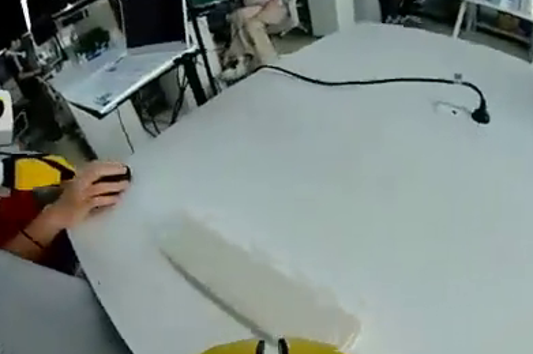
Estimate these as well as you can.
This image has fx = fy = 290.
* **width of the long white cutlery case (centimeters):** 7.1
* **the long white cutlery case at (259, 289) → the white table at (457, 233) length (centimeters):** 22.8
